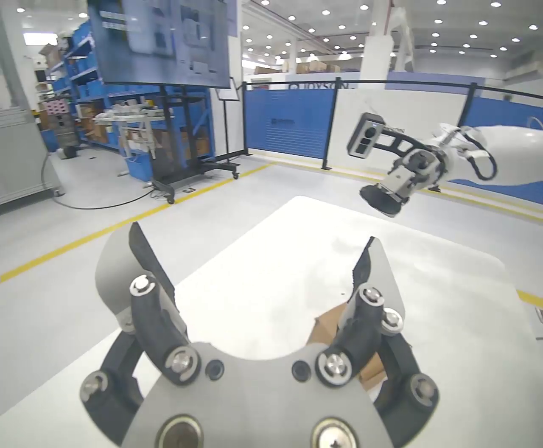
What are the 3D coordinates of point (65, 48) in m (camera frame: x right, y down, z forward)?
(-3.687, -3.416, 3.369)

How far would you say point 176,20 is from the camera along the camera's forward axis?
1.620 meters

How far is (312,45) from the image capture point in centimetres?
497.4

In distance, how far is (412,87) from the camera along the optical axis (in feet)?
7.007

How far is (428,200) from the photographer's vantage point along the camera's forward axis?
219.4cm

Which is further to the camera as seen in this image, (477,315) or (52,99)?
(52,99)

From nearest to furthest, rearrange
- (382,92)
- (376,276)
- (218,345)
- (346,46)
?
1. (376,276)
2. (218,345)
3. (382,92)
4. (346,46)

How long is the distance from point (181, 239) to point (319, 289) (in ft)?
4.355

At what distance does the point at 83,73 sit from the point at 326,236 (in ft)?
16.668

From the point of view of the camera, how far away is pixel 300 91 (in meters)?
2.757

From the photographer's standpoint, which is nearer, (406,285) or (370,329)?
(370,329)

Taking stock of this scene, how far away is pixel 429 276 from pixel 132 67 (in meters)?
2.192

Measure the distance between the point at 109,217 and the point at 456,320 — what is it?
226.1 cm

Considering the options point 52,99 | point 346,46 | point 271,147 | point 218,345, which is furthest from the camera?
point 346,46

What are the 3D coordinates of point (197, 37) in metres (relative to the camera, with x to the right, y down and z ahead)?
(-0.589, -1.810, 1.825)

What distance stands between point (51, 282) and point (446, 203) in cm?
347.5

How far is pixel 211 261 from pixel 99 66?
182.3 cm

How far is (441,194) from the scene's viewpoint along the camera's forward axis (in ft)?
7.596

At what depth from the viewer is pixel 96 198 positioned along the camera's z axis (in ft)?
7.030

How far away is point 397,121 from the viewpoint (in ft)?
7.403

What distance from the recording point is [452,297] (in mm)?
369

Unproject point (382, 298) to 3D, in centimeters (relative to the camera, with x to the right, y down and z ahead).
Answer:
(4.8, 2.8, 7.7)

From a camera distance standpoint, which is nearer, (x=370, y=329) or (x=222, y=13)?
(x=370, y=329)
